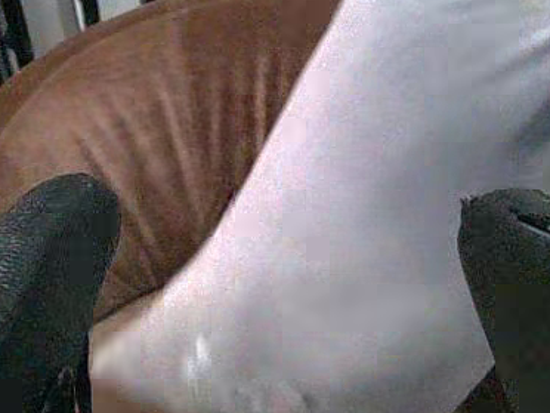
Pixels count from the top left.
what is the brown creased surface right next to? the pale whitish-grey material
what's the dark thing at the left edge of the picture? a black gripper finger
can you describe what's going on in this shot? a smooth, pale whitish-grey piece of material fills much of the view between two black gripper fingers. behind it is a rounded brown surface with soft creases, maybe a cushion or seat. some dark and light bars show in the top left corner.
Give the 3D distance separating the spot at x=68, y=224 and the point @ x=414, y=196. approx. 31 centimetres
